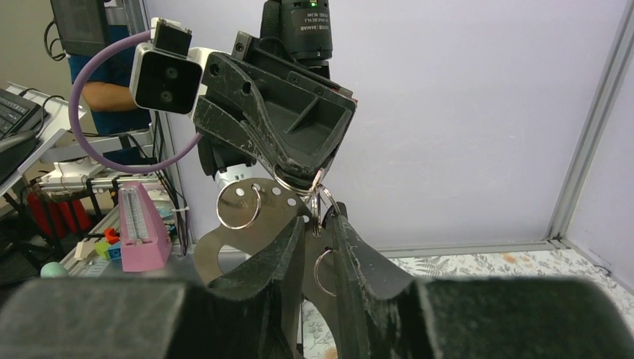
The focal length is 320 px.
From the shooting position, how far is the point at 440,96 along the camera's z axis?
73.9 cm

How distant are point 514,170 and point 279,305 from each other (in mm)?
908

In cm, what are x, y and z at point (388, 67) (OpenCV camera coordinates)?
(15.0, -25.3, 70.7)

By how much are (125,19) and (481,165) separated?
2.798 feet

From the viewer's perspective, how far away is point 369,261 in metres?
0.092

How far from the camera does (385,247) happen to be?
887mm

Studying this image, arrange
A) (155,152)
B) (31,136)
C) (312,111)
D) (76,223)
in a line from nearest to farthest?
(312,111) < (31,136) < (155,152) < (76,223)

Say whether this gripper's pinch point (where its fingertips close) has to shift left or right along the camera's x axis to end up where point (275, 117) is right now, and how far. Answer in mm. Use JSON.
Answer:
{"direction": "left", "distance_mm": 26}

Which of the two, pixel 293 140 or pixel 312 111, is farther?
pixel 312 111

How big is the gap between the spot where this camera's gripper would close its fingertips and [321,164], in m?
0.031

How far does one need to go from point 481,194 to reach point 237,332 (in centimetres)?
91.5

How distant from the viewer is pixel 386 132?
768 mm

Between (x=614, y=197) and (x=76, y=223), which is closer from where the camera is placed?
(x=614, y=197)

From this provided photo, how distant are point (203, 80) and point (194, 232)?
0.705 meters

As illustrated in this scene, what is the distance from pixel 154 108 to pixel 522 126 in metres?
0.820

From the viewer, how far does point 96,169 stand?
1206mm

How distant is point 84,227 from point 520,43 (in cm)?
246.4

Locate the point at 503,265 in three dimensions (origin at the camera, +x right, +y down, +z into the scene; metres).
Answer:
(0.438, 0.196, 0.767)

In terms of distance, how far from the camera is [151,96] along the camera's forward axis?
0.234m

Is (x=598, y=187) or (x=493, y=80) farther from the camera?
(x=598, y=187)

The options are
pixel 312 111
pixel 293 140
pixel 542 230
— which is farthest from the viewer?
pixel 542 230

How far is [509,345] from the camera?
0.030 m

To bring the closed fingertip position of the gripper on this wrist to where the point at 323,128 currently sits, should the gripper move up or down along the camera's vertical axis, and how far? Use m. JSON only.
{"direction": "up", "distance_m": 0.053}

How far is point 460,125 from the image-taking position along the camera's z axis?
769mm

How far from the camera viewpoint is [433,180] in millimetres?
828

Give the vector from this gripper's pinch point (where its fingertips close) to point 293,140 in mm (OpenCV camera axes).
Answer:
(-13, -40, 21)

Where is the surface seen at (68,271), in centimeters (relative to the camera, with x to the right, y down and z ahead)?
(-58.8, 20.5, 74.7)
